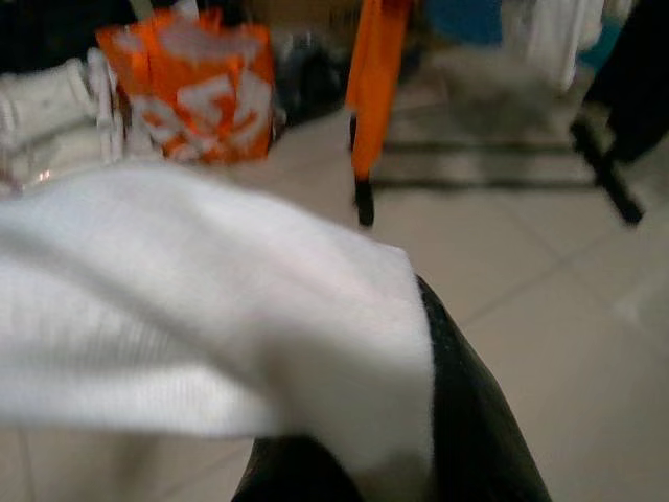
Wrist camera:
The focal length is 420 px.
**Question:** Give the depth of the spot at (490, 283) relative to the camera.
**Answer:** Roughly 88.8 cm from the viewpoint.

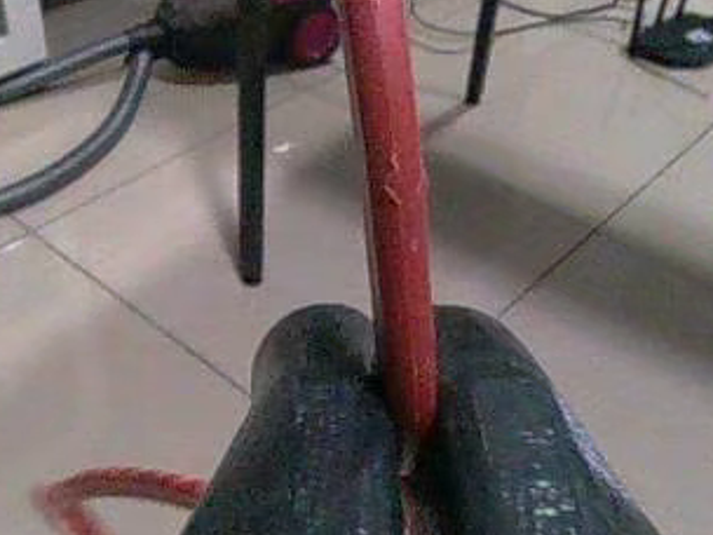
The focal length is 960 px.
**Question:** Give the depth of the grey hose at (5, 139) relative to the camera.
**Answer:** Roughly 130.7 cm from the viewpoint.

